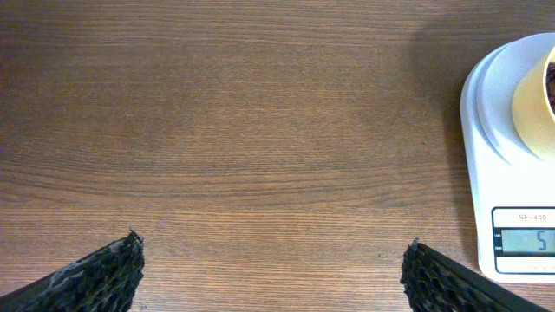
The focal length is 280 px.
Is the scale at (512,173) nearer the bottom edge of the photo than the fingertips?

No.

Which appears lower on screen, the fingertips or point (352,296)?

In the image, point (352,296) appears lower than the fingertips.

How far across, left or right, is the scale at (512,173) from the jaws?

Roughly 20.4 centimeters to the right for the scale at (512,173).

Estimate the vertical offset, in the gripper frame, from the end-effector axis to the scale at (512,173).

The up/down move of the end effector in its own frame that lines it up with the scale at (512,173) is 4.8 centimeters down.

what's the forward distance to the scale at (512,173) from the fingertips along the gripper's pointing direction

Looks like 14.1 centimeters.

